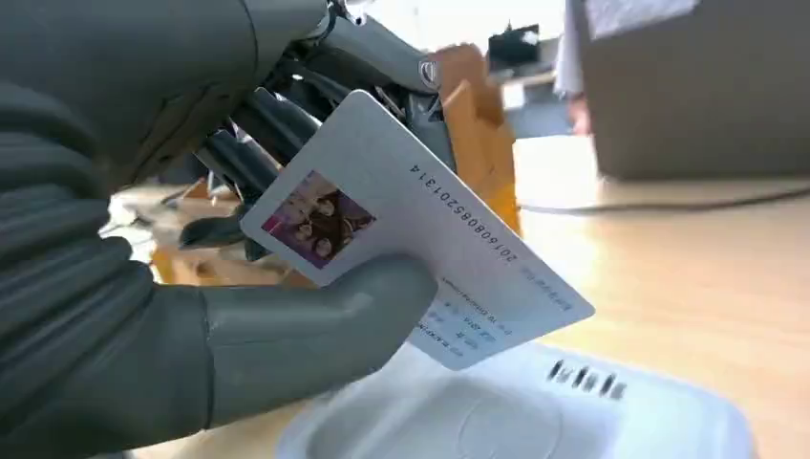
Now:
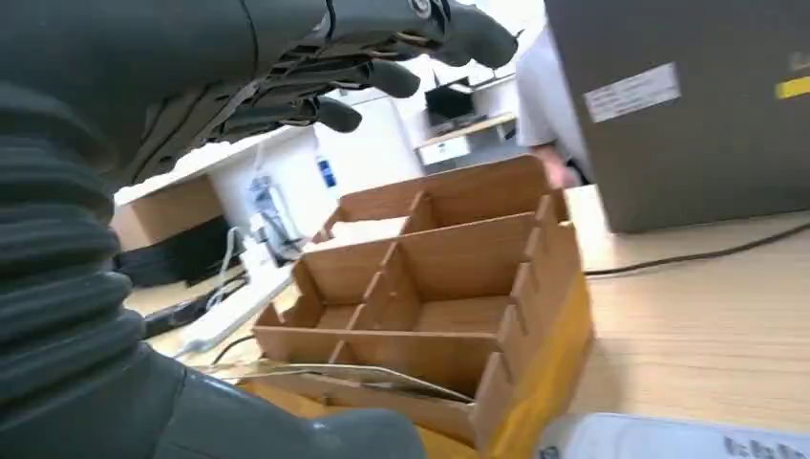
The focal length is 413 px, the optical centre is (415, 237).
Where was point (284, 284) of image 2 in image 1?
hidden
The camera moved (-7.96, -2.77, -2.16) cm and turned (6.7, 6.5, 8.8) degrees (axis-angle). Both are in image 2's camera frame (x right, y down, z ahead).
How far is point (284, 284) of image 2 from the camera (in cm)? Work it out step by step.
Match in image 1: hidden, so can't triangulate
Estimated depth ≈ 59.5 cm
